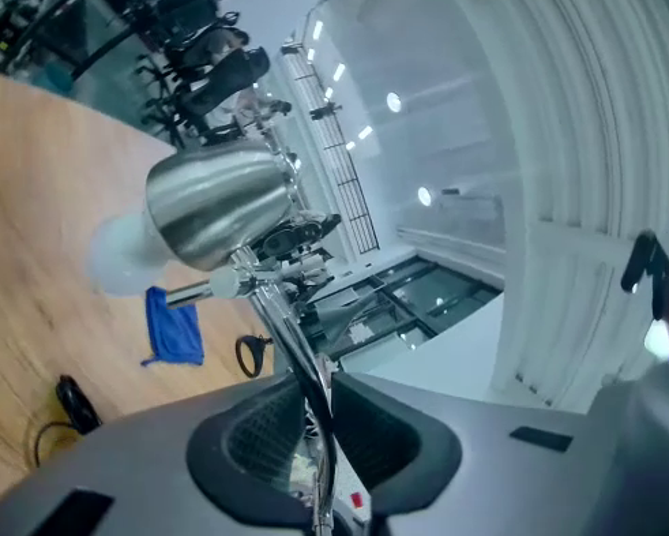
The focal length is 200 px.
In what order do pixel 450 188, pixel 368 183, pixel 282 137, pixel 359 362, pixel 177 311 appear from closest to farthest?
pixel 177 311 → pixel 359 362 → pixel 450 188 → pixel 282 137 → pixel 368 183

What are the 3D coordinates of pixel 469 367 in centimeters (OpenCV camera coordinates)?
(184.4, 132.5, 236.5)

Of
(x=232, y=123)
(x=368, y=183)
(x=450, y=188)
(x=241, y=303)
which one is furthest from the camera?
(x=368, y=183)

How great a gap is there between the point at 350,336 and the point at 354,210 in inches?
142.75

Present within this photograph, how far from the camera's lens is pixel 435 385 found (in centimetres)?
234.1

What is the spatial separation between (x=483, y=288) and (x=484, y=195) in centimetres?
193.1

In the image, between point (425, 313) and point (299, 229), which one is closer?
point (299, 229)

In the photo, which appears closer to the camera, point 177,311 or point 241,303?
point 177,311

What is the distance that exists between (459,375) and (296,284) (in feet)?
14.056

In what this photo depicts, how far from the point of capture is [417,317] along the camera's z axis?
3905 mm

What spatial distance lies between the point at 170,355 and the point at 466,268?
17.091ft

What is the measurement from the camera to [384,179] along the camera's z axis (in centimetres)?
574.4

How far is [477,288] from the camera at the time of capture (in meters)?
4.017

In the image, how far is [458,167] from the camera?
372.0cm

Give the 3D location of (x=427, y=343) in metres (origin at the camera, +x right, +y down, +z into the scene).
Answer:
(1.467, 1.166, 2.992)

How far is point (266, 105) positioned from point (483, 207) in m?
4.324

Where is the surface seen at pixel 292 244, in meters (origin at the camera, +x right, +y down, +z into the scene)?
(-0.531, -0.295, 2.541)

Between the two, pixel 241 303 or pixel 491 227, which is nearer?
pixel 241 303

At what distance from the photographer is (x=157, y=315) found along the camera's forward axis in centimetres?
28.9

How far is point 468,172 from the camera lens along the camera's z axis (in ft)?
11.826

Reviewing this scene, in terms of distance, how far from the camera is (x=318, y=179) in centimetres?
561.4

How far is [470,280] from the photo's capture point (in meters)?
4.319

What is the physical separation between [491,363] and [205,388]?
3238 mm
